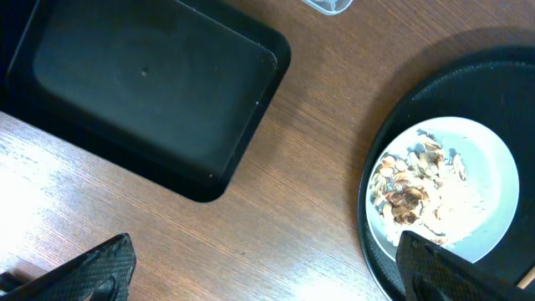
To drag the black tray at 144,78 toward the middle of the image, which side of it do you hold, right or left? -> right
Would a person facing the camera need to reach to their left to get the black tray at 144,78? -> no
